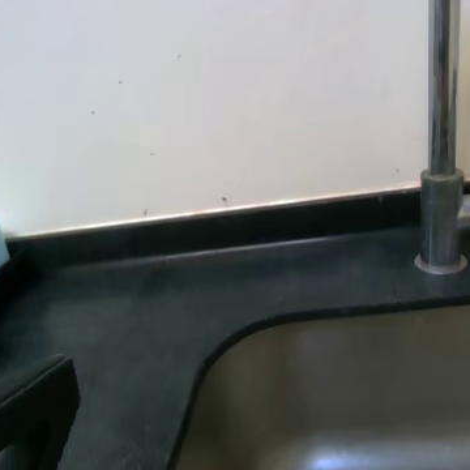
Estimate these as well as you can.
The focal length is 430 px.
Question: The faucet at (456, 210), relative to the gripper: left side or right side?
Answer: Right, I think.

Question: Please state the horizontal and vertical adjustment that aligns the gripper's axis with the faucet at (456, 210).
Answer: It's 150 millimetres right and 84 millimetres down.

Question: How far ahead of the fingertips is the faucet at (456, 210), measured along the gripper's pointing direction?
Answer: About 285 millimetres along the axis.

